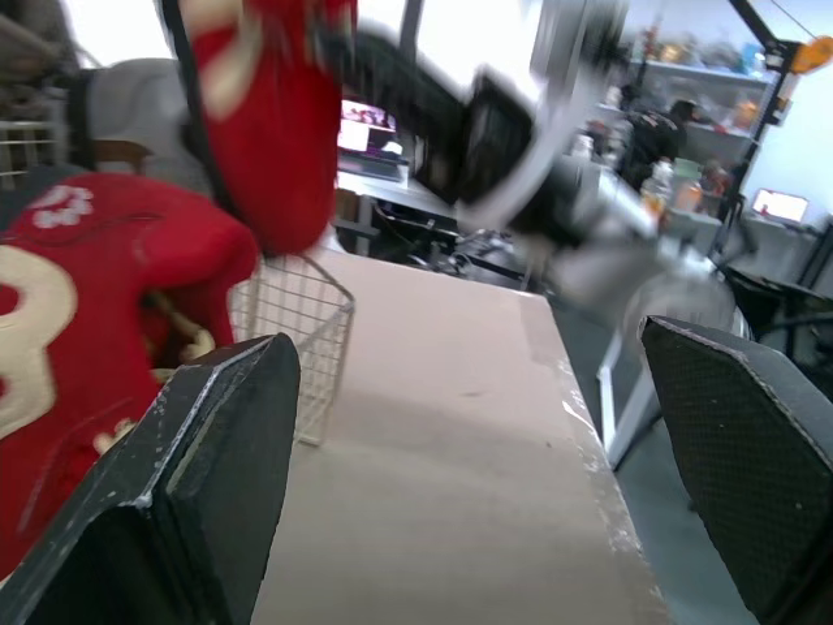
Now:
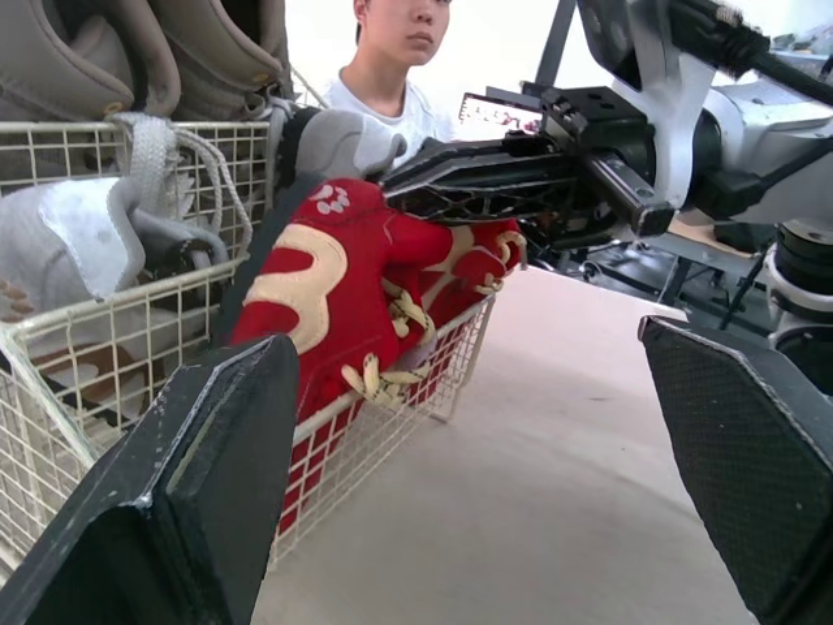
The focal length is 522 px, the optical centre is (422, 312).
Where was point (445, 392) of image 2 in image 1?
[312, 415]
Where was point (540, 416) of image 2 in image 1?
[417, 425]
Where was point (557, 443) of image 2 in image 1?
[436, 452]
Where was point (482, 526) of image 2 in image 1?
[362, 563]
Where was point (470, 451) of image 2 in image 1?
[345, 477]
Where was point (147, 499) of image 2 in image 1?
on the gripper
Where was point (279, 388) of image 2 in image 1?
on the gripper
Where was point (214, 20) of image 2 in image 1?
out of view
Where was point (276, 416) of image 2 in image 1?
on the gripper
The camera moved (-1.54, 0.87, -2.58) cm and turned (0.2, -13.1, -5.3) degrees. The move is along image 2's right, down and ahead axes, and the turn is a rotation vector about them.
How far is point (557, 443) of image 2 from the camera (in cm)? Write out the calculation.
Same point in image 1: (436, 452)
Lens distortion: small
With the camera's turn undone = (436, 452) rotated by (-0.2, 13.1, 5.3) degrees = (544, 465)
Parallax in y = 465 - 443 = 22 px
Pixels from centre = 465 - 312 = 153 px
Depth = (focal length * move down - pixels from centre * move ahead) / parallax = (522 * 0.87 - 153 * (-2.58)) / 22 = (454.14 - (-394.74)) / 22 = 848.88 / 22 = 38.6 cm
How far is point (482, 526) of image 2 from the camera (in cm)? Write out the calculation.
Same point in image 1: (362, 563)
Lens distortion: small
With the camera's turn undone = (362, 563) rotated by (-0.2, 13.1, 5.3) degrees = (459, 563)
Parallax in y = 563 - 526 = 37 px
Pixels from centre = 563 - 312 = 251 px
Depth = (focal length * move down - pixels from centre * move ahead) / parallax = (522 * 0.87 - 251 * (-2.58)) / 37 = (454.14 - (-647.58)) / 37 = 1101.72 / 37 = 29.8 cm
